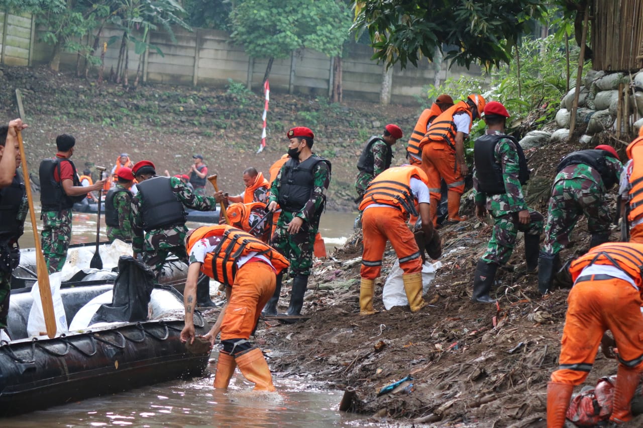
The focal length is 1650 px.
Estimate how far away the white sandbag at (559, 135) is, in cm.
2032.0
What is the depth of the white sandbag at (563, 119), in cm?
2039.1
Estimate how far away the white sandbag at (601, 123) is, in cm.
1879.7
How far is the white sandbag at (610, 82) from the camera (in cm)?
1876.6
